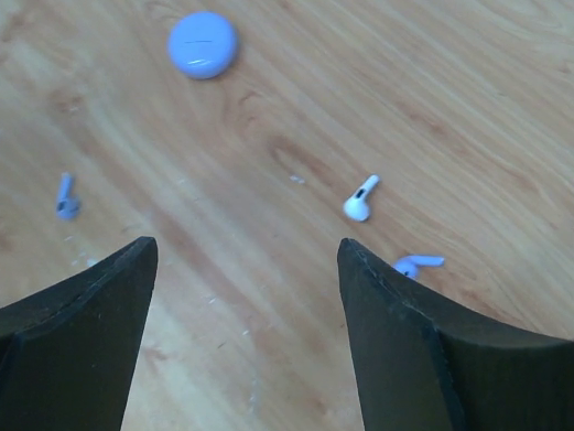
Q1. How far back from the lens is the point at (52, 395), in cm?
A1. Roughly 7.7 cm.

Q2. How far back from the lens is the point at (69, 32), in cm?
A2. Roughly 32.4 cm.

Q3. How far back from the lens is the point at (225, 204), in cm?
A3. Roughly 29.3 cm.

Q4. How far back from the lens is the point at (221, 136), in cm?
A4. Roughly 30.1 cm.

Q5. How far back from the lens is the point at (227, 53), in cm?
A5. Roughly 29.3 cm.

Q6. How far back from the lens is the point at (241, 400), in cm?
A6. Roughly 27.1 cm.

